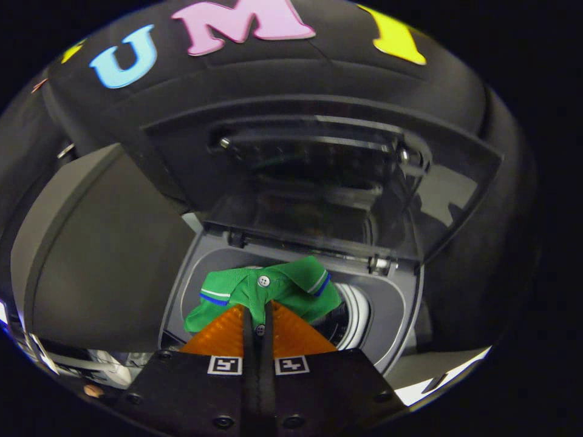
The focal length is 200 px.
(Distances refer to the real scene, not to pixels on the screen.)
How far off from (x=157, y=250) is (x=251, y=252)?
18.3 centimetres

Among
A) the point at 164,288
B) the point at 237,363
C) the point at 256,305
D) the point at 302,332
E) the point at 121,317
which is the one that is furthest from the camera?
the point at 164,288

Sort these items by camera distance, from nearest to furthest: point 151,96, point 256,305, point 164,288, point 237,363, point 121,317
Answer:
point 237,363
point 256,305
point 121,317
point 164,288
point 151,96

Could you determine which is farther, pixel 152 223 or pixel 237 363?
pixel 152 223

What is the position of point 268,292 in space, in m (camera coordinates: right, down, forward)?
(-0.016, 0.068, 0.145)

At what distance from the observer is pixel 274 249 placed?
0.299 meters

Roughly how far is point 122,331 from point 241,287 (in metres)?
0.282

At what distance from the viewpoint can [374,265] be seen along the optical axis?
268 mm

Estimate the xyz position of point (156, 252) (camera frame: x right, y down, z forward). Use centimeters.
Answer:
(-24.3, 7.1, 28.9)

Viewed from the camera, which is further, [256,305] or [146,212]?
[146,212]

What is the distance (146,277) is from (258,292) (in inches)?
10.22

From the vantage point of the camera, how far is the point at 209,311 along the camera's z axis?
130 millimetres

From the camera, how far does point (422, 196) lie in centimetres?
16.7

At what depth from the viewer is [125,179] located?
0.216 m

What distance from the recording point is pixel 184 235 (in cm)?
36.5

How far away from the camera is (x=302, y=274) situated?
161 millimetres

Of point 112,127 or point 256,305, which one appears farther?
point 112,127

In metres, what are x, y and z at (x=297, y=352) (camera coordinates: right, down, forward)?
(0.007, 0.077, 0.076)

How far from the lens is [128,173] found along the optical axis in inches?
8.69

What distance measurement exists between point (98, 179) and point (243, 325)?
28.4 centimetres

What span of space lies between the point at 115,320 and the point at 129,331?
0.140 ft

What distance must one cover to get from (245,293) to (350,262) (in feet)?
0.617

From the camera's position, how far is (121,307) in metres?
0.189
